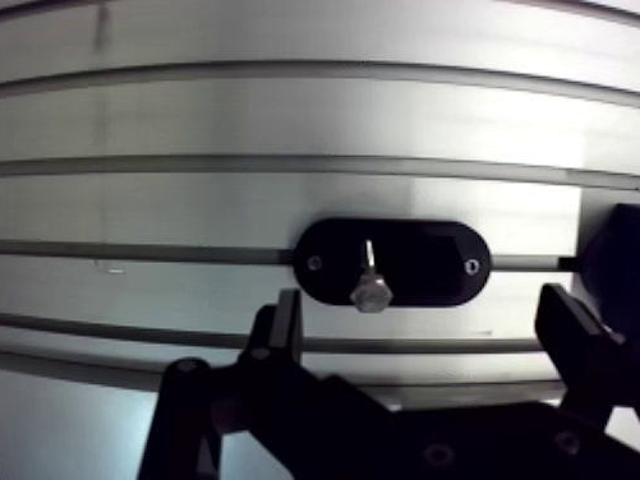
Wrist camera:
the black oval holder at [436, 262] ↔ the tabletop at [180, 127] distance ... 15 cm.
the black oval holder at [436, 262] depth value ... 24 cm.
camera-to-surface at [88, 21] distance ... 24 cm.
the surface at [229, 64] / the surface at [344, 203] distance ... 10 cm.
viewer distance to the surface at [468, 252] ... 25 cm.
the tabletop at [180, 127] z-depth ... 25 cm.
